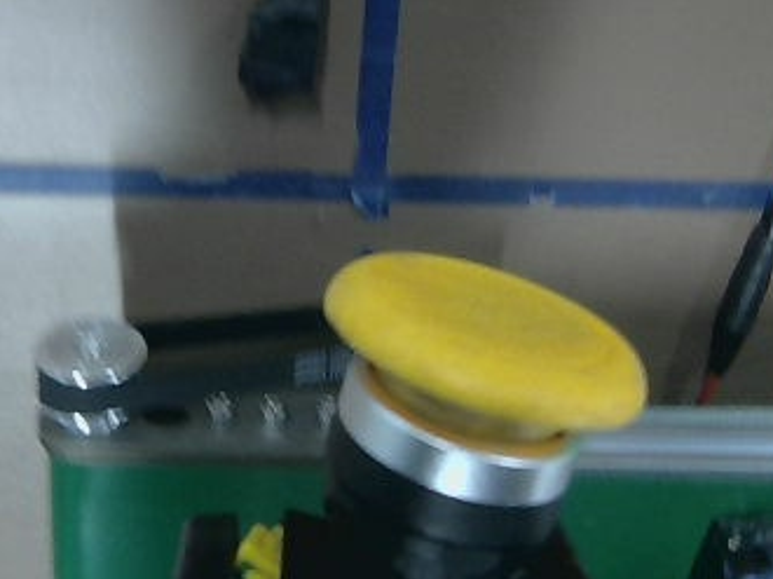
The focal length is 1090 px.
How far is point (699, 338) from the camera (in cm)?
32.2
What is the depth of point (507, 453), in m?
0.139
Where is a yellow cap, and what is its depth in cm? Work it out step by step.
Pixel: (469, 336)
Edges: (327, 290), (644, 396)
Apparent size = √((644 − 327)² + (396 − 290)²) = 334 px
Actual size ≈ 4.6 cm
Distance = focal length × actual size ÷ apparent size = 1090 × 4.6 ÷ 334 = 15.0 cm
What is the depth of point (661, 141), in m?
0.299
